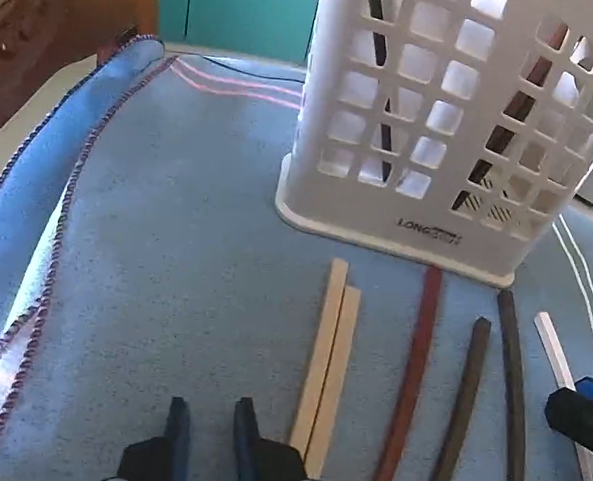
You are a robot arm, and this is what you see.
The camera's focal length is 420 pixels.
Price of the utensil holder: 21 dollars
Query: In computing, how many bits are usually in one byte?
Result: Eight
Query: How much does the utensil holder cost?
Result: 21 dollars
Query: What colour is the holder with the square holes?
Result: White
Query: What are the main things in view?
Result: A plastic holder, several sticks, a cloth surface and dark gripper fingers
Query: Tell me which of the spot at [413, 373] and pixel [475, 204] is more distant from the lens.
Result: pixel [475, 204]
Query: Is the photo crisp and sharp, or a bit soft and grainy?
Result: A bit soft and grainy
